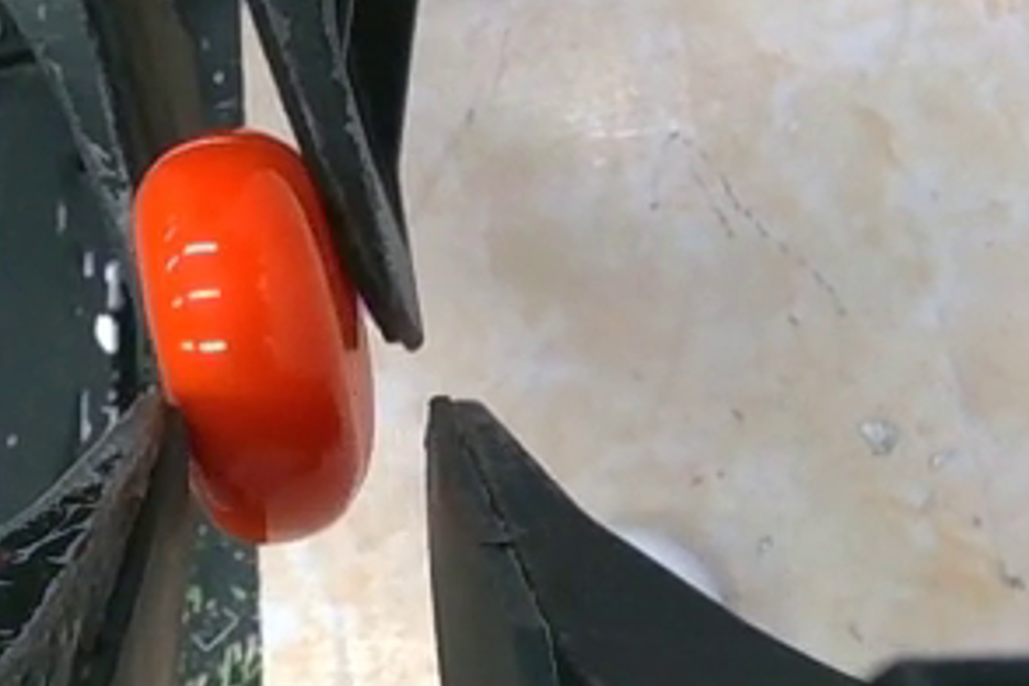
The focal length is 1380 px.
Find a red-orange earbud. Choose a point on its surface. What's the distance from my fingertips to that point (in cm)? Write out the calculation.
Where the fingertips would meet: at (318, 425), depth ≈ 14.9 cm
Red-orange earbud: at (250, 299), depth ≈ 15.0 cm
Forward = object depth − fingertip depth = 15.0 − 14.9 = 0.1 cm
Right of the fingertips ≈ -0.7 cm
Down from the fingertips ≈ -1.4 cm
Straight-line distance = √(forward² + right² + down²) = √(0.1² + (-0.7)² + (-1.4)²) = 1.6 cm
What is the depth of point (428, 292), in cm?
38.6
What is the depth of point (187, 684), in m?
0.374
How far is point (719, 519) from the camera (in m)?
0.342
